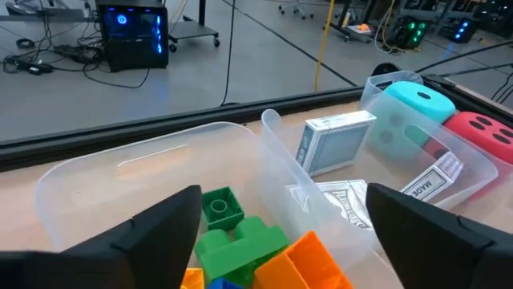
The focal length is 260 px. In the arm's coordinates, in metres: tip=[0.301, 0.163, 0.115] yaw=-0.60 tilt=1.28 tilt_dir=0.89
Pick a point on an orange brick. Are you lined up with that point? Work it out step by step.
Orange brick: at (309, 258)
Spot straight below the gripper: below the picture
Offset right in the picture ~ 0.035 m
Offset up in the picture ~ 0.007 m
Picture right, in the arm's axes = (cos(yaw), sin(yaw)) = (cos(-0.60), sin(-0.60)) = (0.825, -0.565)
Picture up, in the arm's axes = (-sin(yaw), cos(yaw)) = (0.565, 0.825)
Move = offset right * picture right + offset up * picture up = 0.035 * (0.825, -0.565) + 0.007 * (0.565, 0.825) = (0.033, -0.014) m
Target = tip + move = (0.301, 0.163) + (0.033, -0.014) = (0.334, 0.149) m
Length of the move = sqrt(0.033**2 + (-0.014)**2) = 0.036 m
Lined up (within 0.02 m)? 0.036 >= 0.02, so no
